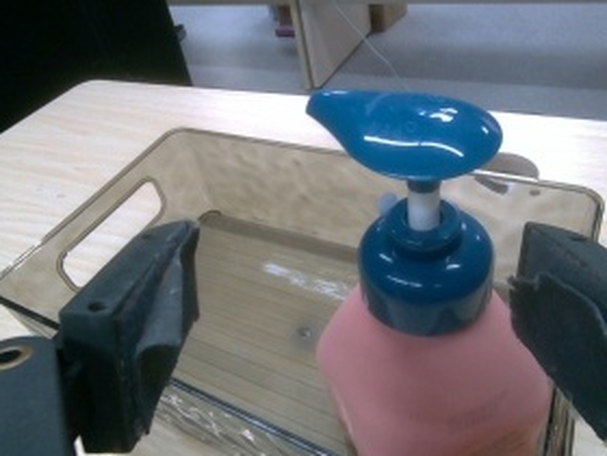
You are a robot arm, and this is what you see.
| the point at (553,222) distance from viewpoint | 231 millimetres |
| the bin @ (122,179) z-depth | 297 millimetres |
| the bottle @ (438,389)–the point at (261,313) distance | 175 millimetres |
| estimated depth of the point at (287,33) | 2382 millimetres |
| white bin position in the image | not in view |
